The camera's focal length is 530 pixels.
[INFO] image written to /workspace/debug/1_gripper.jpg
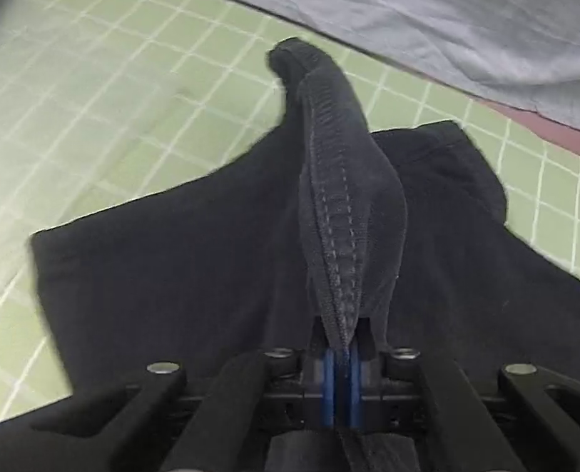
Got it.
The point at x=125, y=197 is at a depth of 34 cm.
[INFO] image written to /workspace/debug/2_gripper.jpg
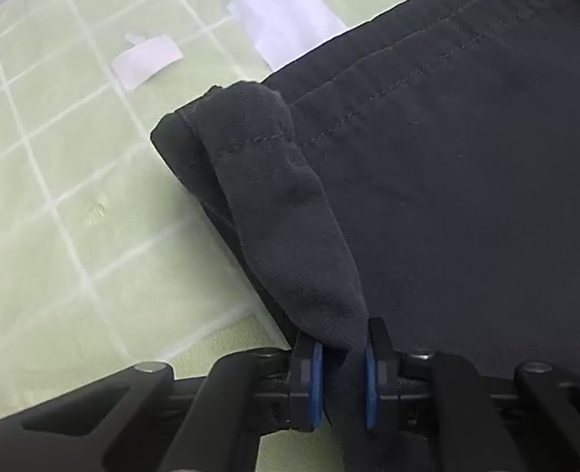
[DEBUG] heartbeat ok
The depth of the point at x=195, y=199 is 19 cm.
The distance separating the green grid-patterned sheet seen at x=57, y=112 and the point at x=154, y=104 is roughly 5 cm.
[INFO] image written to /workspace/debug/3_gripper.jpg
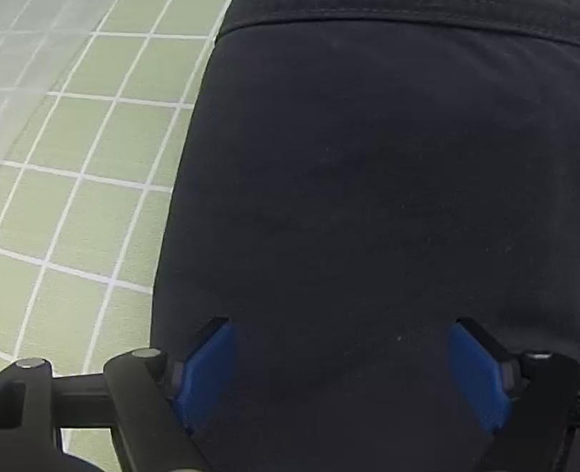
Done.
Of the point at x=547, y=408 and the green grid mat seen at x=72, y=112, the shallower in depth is the point at x=547, y=408.
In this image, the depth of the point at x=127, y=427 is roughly 8 cm.
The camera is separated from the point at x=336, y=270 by 16 cm.
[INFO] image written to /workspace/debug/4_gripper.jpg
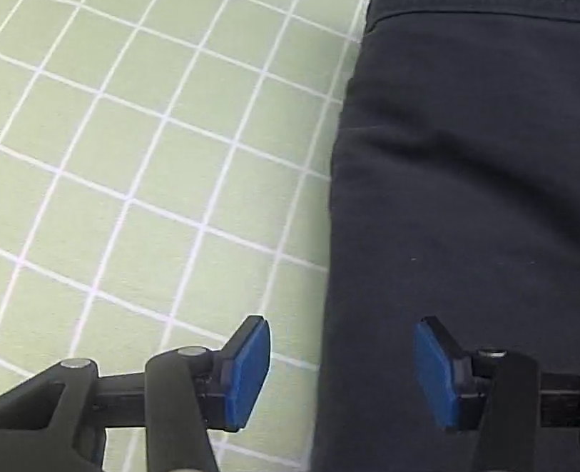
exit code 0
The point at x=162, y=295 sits 23 cm from the camera.
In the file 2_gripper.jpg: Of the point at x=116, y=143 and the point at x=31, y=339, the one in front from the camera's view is the point at x=31, y=339.
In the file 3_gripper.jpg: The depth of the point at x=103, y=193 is 24 cm.
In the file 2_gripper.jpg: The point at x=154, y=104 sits 21 cm from the camera.
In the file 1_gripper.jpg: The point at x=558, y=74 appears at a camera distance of 37 cm.
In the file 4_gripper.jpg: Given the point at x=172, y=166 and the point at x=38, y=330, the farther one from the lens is the point at x=172, y=166.
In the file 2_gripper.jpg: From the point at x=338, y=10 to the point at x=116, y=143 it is 11 cm.
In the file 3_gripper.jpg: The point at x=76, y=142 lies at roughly 25 cm from the camera.
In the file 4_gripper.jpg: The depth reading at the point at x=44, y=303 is 22 cm.
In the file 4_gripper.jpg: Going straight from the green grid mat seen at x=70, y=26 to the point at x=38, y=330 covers 16 cm.
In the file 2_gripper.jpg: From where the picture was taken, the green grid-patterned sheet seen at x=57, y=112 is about 21 cm away.
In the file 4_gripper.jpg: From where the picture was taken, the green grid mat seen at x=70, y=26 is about 26 cm away.
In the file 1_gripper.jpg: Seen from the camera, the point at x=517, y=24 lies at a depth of 36 cm.
